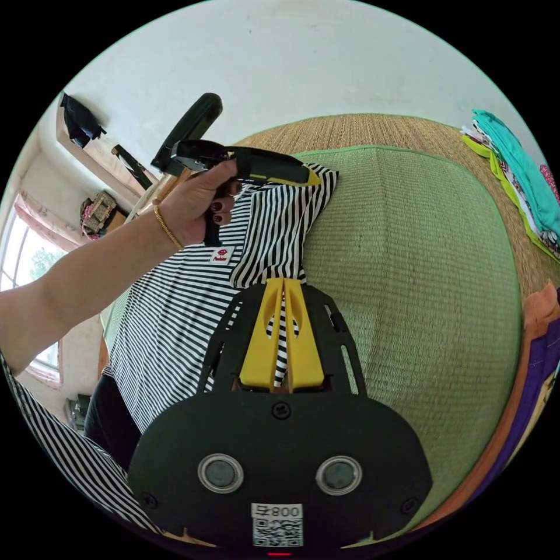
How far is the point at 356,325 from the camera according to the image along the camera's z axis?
0.153m

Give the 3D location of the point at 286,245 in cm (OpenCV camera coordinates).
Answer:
(0.6, -5.1, 22.0)

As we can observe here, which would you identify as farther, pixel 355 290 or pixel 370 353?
pixel 355 290

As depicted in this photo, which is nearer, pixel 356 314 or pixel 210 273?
pixel 356 314

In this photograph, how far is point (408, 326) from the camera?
0.129 metres

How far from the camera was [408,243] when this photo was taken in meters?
0.155

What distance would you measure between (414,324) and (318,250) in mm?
140

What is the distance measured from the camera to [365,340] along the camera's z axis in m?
0.143

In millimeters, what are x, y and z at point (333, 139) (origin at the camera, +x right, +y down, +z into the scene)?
(127, -345, 291)

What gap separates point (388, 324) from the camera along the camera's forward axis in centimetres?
13.9

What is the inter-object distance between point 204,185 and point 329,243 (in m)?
0.161

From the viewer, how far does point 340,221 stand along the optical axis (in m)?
0.204

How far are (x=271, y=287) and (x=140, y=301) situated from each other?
0.500m

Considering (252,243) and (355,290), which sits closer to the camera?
(355,290)

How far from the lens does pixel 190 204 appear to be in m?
0.140

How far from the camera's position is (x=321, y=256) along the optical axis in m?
0.198

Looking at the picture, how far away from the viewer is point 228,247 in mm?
282

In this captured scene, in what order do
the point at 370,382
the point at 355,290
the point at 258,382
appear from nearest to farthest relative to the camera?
the point at 258,382
the point at 370,382
the point at 355,290

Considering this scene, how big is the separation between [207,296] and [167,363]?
0.156 metres

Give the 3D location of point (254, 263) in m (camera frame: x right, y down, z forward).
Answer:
(-0.041, -0.028, 0.240)

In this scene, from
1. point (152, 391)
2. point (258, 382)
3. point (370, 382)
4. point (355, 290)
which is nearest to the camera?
point (258, 382)

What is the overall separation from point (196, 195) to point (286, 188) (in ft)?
0.582

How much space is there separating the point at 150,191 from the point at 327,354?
1286mm
